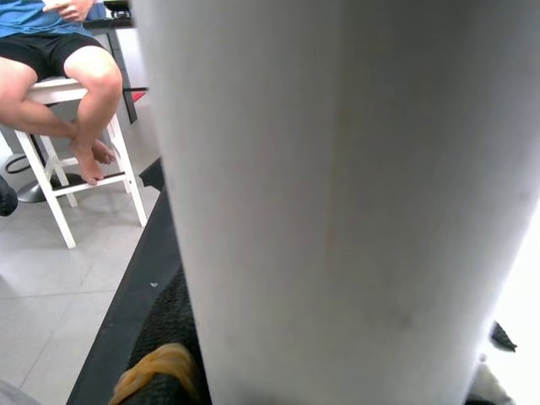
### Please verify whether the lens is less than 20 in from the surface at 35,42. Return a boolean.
False

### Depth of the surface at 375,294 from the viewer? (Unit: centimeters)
Somewhere near 4.9 cm.

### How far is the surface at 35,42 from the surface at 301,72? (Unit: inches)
53.1 in or so.

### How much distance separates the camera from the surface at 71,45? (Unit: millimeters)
It's roughly 1090 mm from the lens.

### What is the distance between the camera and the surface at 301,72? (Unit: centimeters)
It's 3.7 cm away.

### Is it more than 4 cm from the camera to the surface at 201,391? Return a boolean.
True

